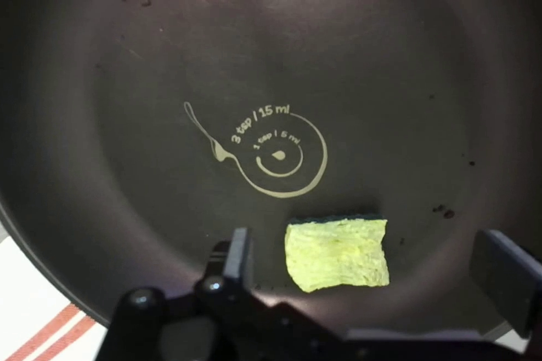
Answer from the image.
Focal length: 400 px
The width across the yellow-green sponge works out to six centimetres.
